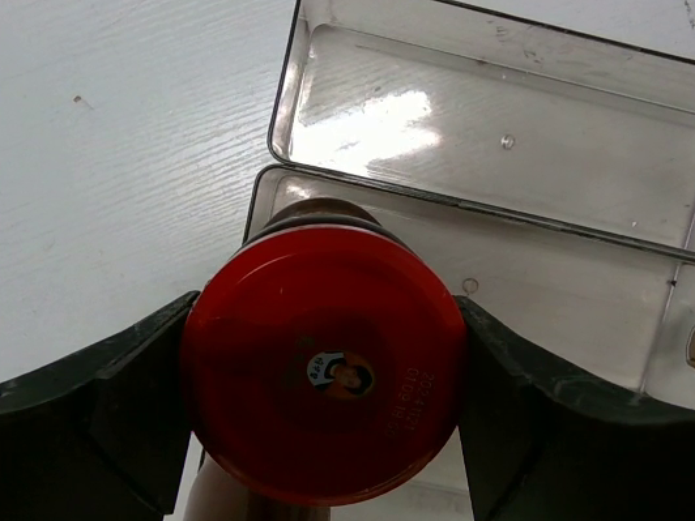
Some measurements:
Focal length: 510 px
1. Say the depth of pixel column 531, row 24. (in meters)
Maybe 0.204 meters.
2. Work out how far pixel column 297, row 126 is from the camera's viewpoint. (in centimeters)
26.3 centimeters from the camera.
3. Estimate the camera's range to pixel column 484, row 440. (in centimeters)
It's about 11.0 centimeters away.
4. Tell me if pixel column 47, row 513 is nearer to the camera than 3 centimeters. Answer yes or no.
No
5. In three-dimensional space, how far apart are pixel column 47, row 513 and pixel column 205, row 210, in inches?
About 8.1 inches apart.
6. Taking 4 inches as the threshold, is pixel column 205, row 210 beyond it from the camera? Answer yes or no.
Yes
